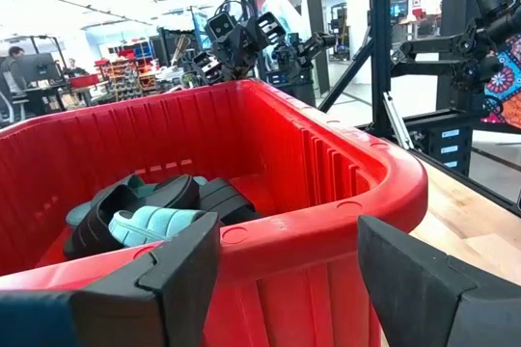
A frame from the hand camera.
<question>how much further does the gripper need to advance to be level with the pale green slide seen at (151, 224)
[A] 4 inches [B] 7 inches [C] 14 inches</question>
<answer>B</answer>
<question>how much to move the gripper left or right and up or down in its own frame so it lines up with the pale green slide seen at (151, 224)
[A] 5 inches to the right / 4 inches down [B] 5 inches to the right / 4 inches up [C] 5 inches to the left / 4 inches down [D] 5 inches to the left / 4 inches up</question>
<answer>C</answer>
